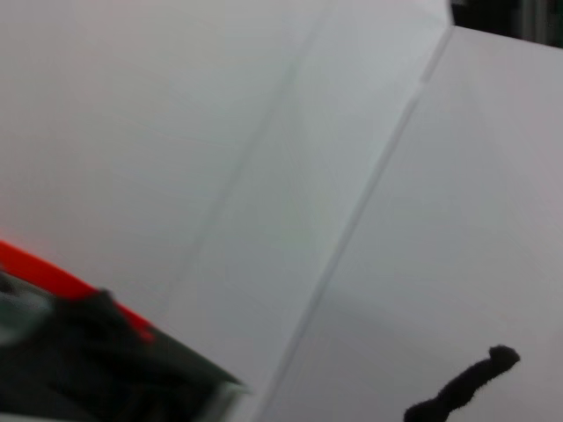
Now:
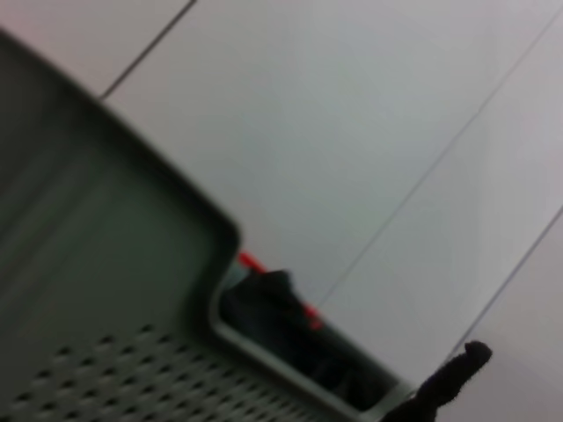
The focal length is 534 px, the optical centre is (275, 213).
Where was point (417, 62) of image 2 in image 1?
[202, 45]
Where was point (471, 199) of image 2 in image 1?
[282, 170]
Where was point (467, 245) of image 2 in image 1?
[285, 214]
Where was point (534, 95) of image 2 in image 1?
[323, 65]
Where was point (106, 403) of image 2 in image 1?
out of view
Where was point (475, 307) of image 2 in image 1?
[303, 268]
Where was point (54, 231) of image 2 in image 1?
out of view
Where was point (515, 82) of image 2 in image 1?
[303, 55]
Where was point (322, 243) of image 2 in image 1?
[135, 240]
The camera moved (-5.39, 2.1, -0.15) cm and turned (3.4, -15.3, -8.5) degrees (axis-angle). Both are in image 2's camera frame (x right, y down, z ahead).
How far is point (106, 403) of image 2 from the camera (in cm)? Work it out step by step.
Same point in image 1: out of view, so can't triangulate
Depth ≈ 20.3 cm
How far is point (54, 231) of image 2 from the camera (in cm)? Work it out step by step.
Same point in image 1: out of view, so can't triangulate
Depth ≈ 16.7 cm
